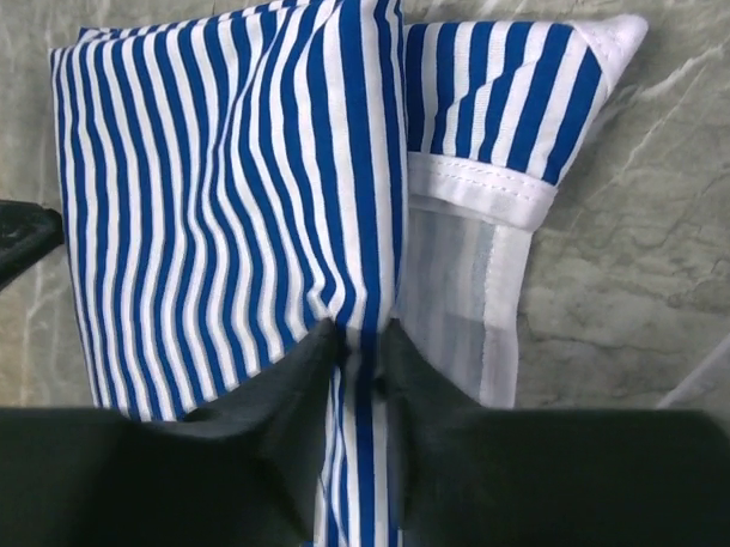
Input: How far is the surface at column 679, row 425 from me, looking through this camera?
Output: 3.3 cm.
Input: Depth of the surface at column 414, row 273 from the viewer?
Output: 15.3 cm.
Input: For this image, determine the depth of the surface at column 691, row 177.
Output: 11.4 cm.
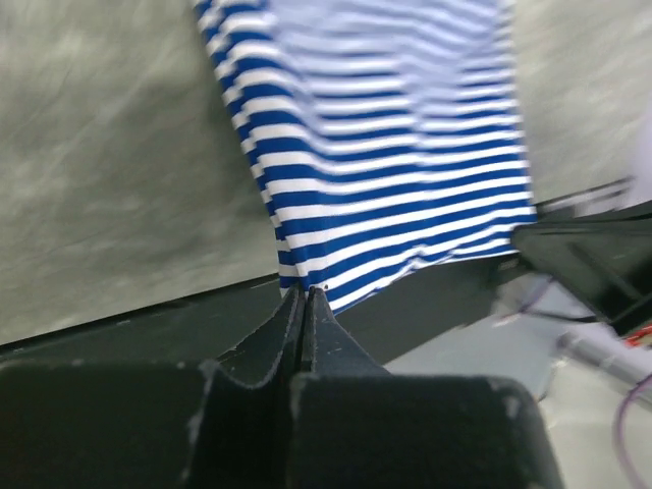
Input: How far is the surface at column 489, row 59 from me, looking through this camera?
Output: 27.3 cm.
Input: Depth of the surface at column 347, row 179 from the viewer?
Output: 21.4 cm.
Input: For this image, determine the depth of the surface at column 466, row 361.
Output: 48.8 cm.
